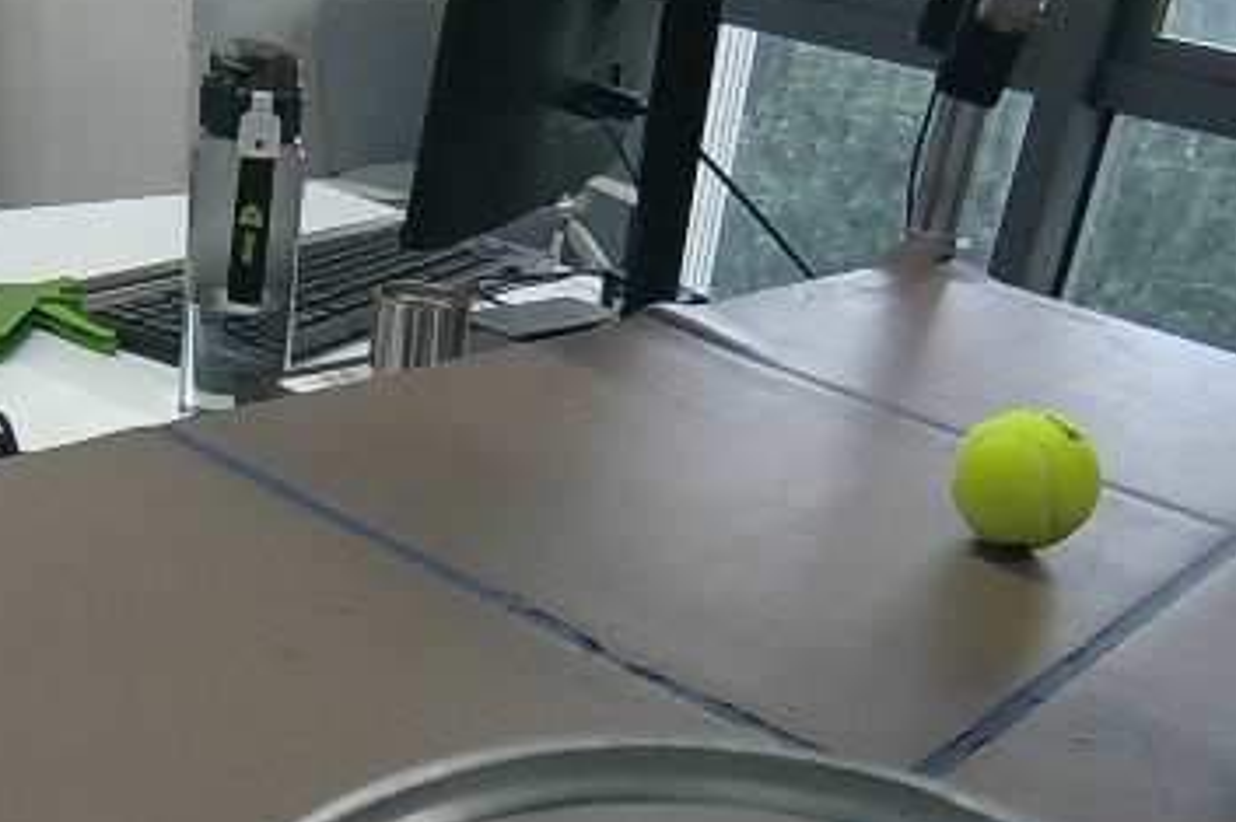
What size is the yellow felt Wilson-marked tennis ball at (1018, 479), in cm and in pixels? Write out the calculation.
Real size ≈ 6.6 cm
Edges: (954, 479), (1101, 479)
Size in the image = 1101 - 954 = 147 px
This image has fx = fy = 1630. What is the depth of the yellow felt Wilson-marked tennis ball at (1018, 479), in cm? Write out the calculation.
Distance from the camera = focal length × real size / size in the image = 1630 × 6.6 / 147 = 73.2 cm
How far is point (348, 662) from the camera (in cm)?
58.8
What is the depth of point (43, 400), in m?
1.047
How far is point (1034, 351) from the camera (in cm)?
112.5
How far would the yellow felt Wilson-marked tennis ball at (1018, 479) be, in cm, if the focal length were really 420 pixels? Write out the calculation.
Distance from the camera = focal length × real size / size in the image = 420 × 6.6 / 147 = 18.9 cm
